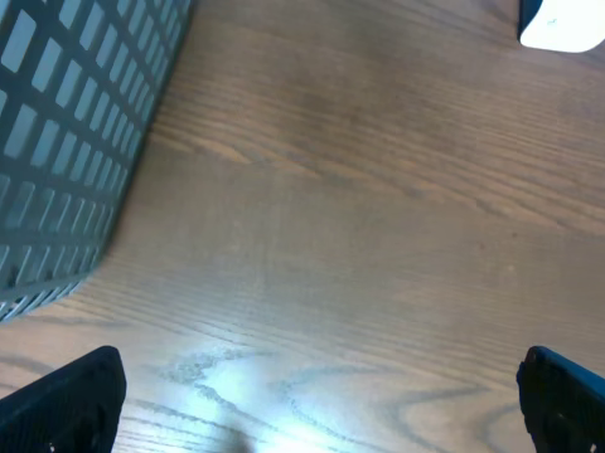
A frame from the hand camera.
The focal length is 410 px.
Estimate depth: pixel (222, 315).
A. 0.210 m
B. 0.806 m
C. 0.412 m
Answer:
C. 0.412 m
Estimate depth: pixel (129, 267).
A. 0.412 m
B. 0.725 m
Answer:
A. 0.412 m
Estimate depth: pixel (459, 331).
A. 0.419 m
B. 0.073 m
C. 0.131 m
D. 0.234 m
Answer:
A. 0.419 m
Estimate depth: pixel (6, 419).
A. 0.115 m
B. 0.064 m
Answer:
B. 0.064 m
